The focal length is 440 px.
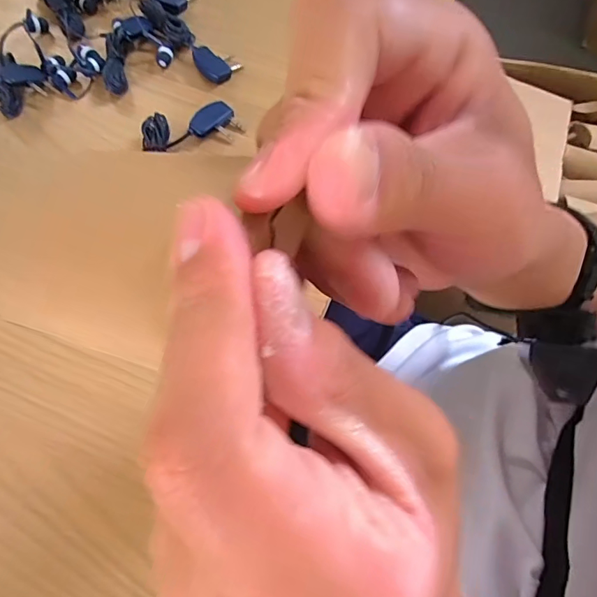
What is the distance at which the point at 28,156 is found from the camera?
311 mm

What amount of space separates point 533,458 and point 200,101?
0.365 metres

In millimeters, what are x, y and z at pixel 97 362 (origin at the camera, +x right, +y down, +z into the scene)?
(-123, 38, 266)

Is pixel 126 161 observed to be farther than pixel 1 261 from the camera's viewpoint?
Yes

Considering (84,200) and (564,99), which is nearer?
(84,200)

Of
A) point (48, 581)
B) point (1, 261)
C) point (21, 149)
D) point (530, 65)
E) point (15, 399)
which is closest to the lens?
point (48, 581)

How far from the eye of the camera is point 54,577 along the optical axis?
0.708 feet

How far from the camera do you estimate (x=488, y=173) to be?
4.33 inches

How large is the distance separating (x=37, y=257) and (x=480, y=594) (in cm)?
36.9

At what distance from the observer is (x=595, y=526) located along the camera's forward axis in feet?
0.878

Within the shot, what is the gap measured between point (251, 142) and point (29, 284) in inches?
7.09

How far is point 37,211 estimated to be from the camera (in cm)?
29.7

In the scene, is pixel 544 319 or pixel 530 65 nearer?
pixel 544 319

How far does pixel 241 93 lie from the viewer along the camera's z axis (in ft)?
1.100

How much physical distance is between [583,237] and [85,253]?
29.6 centimetres

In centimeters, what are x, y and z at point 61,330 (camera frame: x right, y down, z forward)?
(-14.8, 2.0, 26.9)

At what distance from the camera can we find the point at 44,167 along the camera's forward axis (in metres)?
0.309

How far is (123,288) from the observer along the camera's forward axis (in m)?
0.285

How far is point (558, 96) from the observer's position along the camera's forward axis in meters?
0.727

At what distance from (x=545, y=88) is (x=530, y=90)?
2.3 centimetres

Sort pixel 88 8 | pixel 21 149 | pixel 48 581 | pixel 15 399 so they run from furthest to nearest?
pixel 88 8 → pixel 21 149 → pixel 15 399 → pixel 48 581

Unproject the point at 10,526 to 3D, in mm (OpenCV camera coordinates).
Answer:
(-147, 115, 224)

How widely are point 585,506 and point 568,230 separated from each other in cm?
16.9
